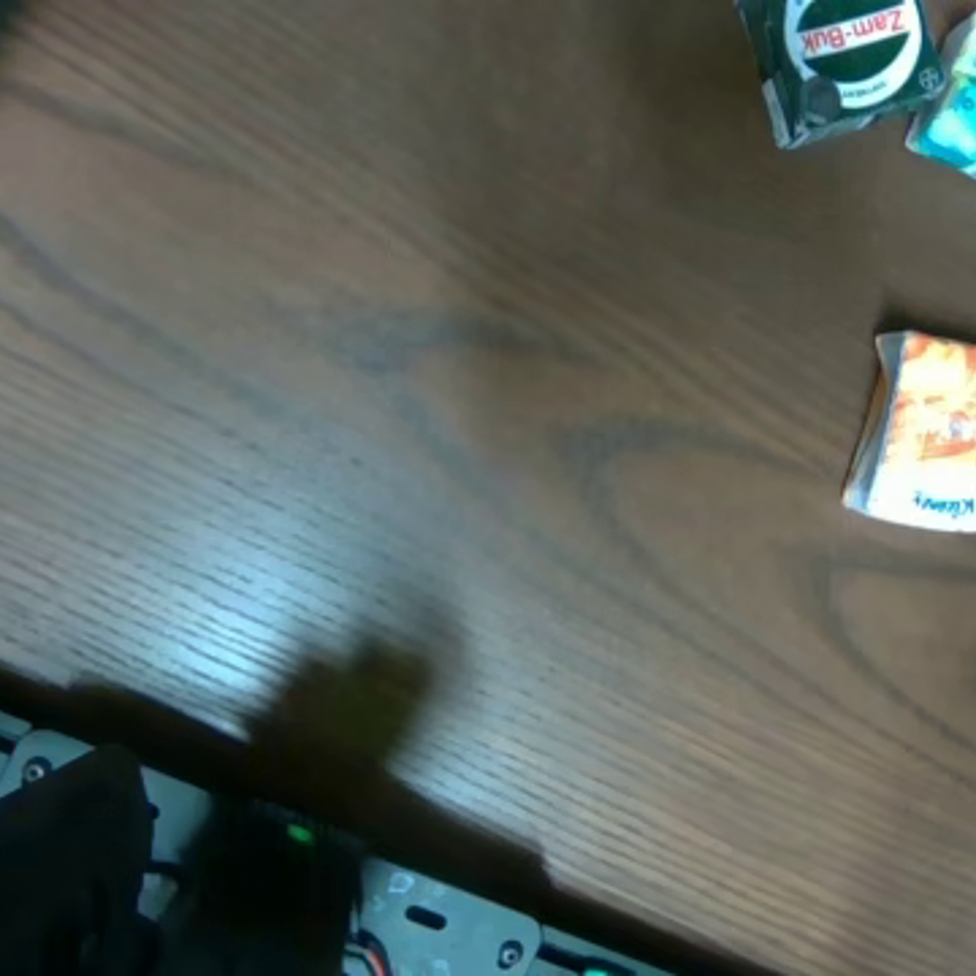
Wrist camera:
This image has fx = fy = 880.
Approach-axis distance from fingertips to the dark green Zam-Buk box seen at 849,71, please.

It's 11.6 in.

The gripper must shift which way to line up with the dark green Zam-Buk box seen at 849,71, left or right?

I'm going with right.

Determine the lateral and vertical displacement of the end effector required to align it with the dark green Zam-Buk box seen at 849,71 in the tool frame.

Move the gripper 4.2 in to the right and 2.7 in up.

